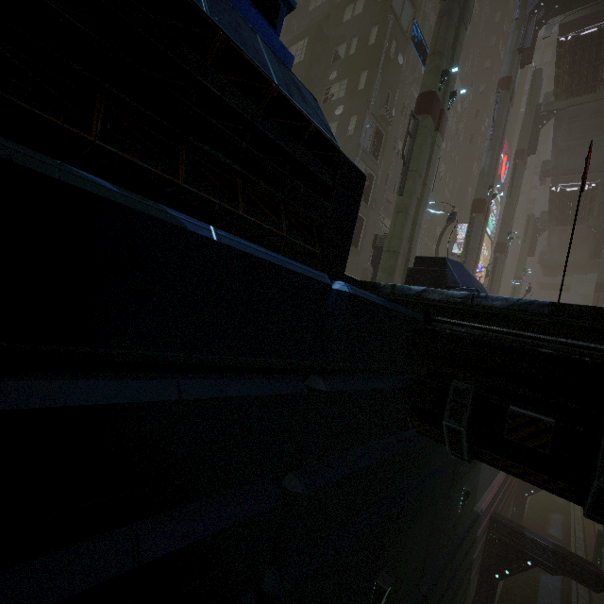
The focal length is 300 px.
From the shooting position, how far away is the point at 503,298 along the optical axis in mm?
2752

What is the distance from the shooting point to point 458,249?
34906 millimetres

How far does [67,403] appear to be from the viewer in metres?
1.36

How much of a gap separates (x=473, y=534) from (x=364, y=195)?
1791 cm

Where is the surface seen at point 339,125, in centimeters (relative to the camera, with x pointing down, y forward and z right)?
(-1147, 1958, 242)

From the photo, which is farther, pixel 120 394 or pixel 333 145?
pixel 333 145

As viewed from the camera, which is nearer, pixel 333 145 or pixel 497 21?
pixel 333 145

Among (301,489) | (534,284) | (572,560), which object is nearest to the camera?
(301,489)

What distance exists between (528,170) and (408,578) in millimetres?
83682

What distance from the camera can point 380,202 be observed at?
2408 centimetres

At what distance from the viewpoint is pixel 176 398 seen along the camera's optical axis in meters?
1.73

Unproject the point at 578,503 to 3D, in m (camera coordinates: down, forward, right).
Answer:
(2.26, 3.38, 3.09)

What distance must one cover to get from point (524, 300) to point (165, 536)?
10.7ft

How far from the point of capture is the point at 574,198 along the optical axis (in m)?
31.9

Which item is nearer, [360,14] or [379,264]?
[379,264]

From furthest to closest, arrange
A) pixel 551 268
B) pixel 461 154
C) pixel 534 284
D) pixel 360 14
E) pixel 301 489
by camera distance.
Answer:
pixel 534 284, pixel 551 268, pixel 461 154, pixel 360 14, pixel 301 489

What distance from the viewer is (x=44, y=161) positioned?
1222 mm

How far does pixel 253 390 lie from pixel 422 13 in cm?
3335

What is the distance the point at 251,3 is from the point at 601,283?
44003 mm

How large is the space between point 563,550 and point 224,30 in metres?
18.5

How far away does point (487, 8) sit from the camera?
115ft

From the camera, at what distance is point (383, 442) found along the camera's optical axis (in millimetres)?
4297

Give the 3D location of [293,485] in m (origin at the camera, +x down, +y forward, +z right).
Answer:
(1.69, 2.79, -0.08)
